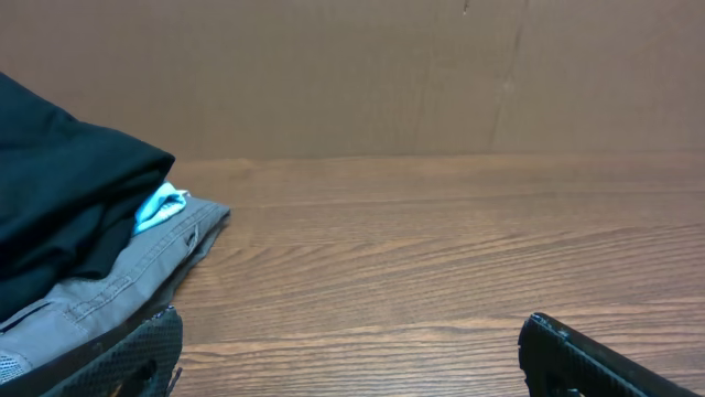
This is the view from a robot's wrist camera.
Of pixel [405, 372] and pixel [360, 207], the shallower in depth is pixel [405, 372].
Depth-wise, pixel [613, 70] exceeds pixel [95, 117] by 8.8 cm.
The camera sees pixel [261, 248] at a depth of 39.7 cm.
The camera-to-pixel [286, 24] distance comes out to 50.2 cm.
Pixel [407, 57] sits 55.3 cm from the camera.
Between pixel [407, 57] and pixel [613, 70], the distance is 37.6 cm.
